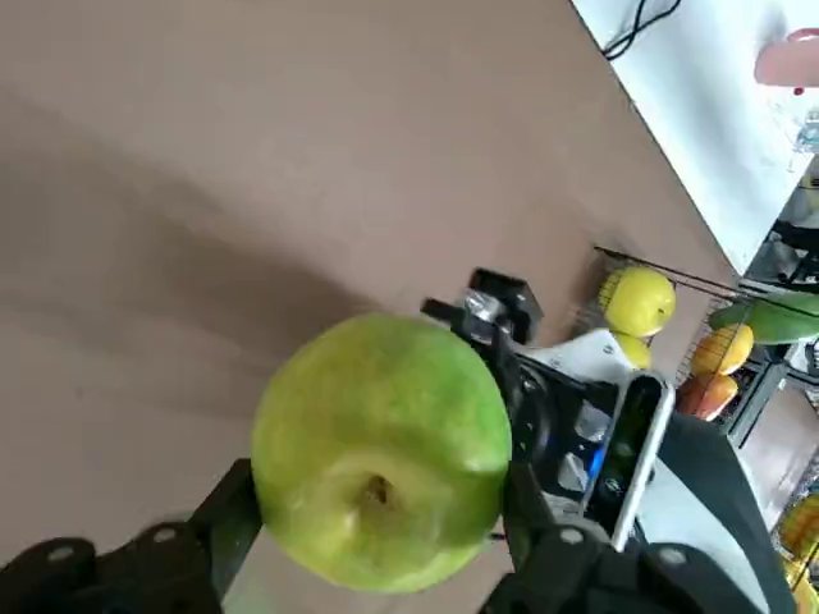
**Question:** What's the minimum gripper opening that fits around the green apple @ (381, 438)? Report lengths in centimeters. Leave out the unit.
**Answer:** 7

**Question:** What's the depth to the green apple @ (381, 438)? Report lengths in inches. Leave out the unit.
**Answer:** 5

